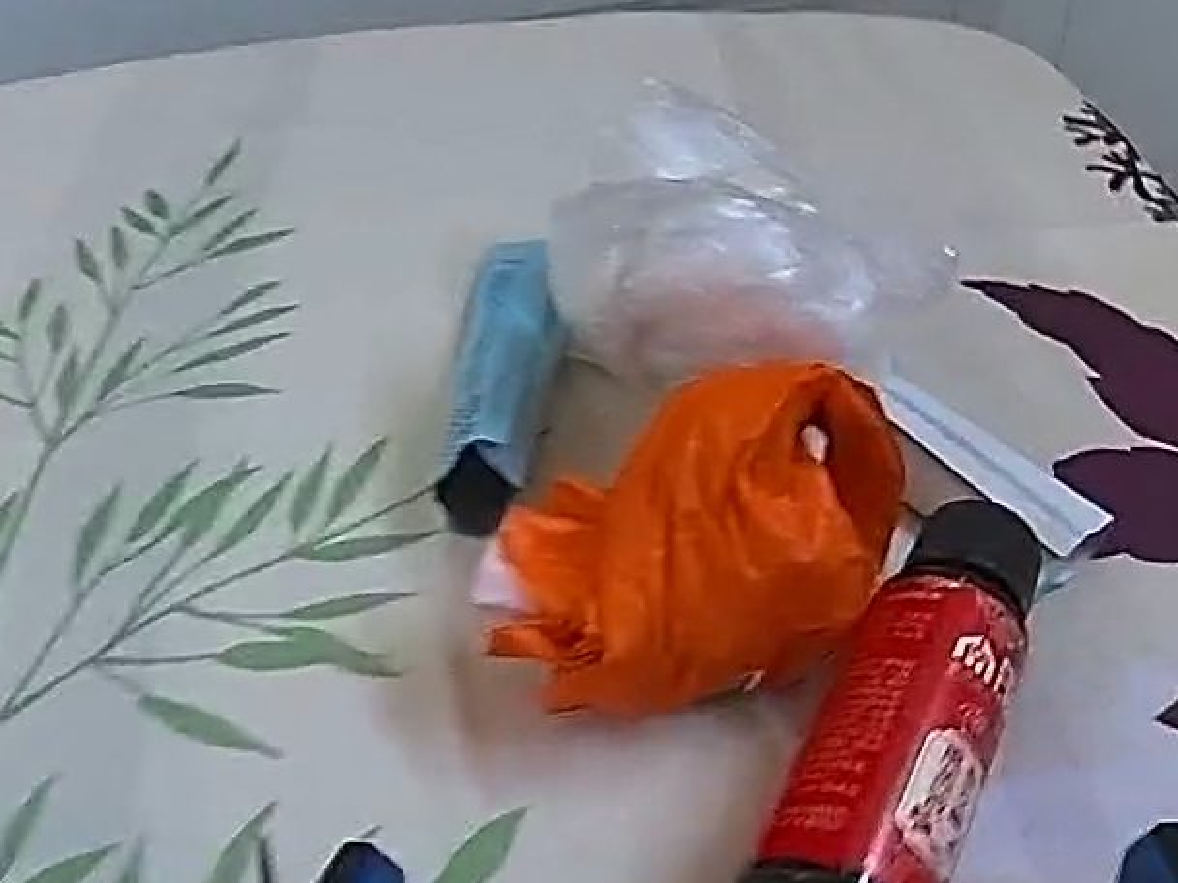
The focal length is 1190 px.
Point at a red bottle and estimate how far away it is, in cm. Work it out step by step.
Location: (901, 750)
Opposite edges: (822, 702), (987, 779)
Span in pixels = √((987 − 822)² + (779 − 702)²) = 182 px
Physical span ≈ 2.2 cm
Distance = focal length × physical span ÷ span in pixels = 1190 × 2.2 ÷ 182 = 14.4 cm
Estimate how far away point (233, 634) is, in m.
0.17
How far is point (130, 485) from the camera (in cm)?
18.8
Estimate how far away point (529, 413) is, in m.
0.19
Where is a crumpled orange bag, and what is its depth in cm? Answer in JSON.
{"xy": [708, 556], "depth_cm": 14.4}
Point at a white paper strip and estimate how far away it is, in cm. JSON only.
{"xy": [998, 459], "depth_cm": 19.1}
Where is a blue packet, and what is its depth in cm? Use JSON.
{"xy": [504, 372], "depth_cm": 19.6}
